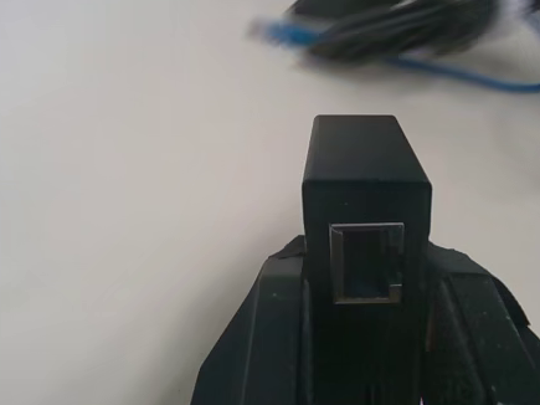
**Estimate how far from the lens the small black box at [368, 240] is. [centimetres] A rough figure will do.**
approx. 8 cm

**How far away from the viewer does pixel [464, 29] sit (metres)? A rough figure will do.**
approx. 0.24 m

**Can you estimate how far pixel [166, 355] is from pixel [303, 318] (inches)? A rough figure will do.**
approx. 3 in

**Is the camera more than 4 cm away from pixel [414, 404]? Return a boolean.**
true

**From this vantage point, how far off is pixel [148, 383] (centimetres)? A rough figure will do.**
approx. 14 cm

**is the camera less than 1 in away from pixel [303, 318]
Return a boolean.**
false

